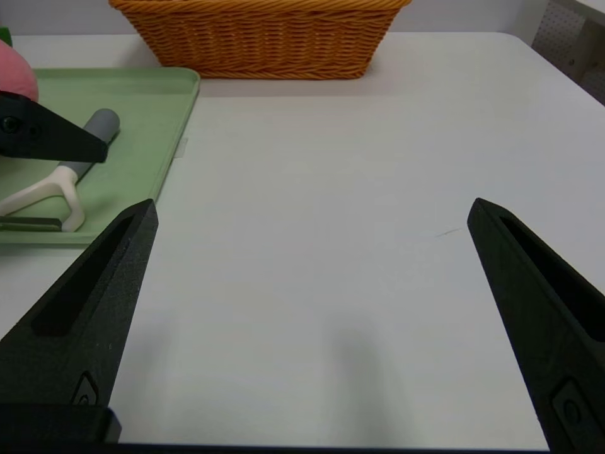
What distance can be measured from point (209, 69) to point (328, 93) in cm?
13.5

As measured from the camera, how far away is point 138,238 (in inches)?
3.97

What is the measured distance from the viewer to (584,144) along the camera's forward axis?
363 millimetres

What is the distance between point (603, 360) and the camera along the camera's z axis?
7.0 centimetres

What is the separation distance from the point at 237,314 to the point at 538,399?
158mm

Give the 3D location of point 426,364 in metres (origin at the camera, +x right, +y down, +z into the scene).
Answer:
(0.060, 0.067, 0.203)

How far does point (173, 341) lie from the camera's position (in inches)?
8.12

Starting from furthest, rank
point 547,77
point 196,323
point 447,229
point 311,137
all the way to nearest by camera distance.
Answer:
point 547,77, point 311,137, point 447,229, point 196,323

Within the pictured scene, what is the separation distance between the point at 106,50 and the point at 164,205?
1.152 ft

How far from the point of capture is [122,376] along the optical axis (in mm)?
191

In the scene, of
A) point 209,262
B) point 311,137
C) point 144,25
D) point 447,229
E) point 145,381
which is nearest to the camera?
point 145,381

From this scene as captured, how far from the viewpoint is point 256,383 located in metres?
0.192

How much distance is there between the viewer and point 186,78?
17.01 inches

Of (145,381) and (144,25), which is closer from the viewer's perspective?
(145,381)

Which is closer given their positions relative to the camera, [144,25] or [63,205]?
[63,205]

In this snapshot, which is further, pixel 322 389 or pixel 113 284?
pixel 322 389

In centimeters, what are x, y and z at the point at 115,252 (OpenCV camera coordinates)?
(-4.3, 0.6, 9.0)

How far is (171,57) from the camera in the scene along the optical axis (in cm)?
43.4

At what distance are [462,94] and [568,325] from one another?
1.313 ft

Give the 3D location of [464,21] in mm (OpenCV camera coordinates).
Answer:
(221, -280, 572)

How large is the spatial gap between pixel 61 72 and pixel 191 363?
40.1 centimetres

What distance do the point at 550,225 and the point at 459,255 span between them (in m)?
0.075

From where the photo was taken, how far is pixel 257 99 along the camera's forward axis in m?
0.415
